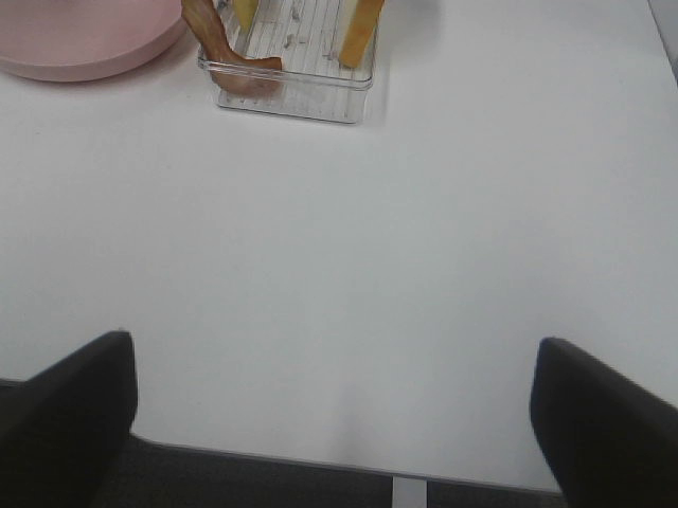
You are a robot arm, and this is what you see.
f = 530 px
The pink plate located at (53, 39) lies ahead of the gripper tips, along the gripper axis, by 38.0 cm.
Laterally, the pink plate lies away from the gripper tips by 23.1 cm left.
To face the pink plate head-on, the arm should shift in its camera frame up.
